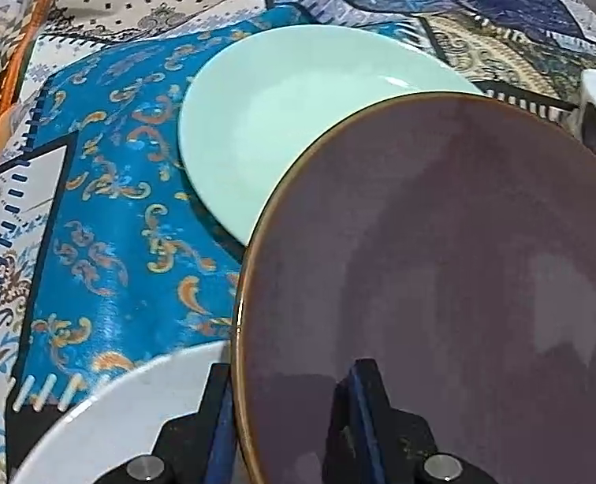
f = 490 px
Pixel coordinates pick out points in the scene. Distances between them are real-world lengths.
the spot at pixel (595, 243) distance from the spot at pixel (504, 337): 6.2 cm
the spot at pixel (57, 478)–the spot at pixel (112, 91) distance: 18.6 cm
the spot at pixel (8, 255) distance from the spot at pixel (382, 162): 16.8 cm
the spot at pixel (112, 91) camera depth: 22.9 cm
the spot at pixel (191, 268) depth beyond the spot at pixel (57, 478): 6.7 cm
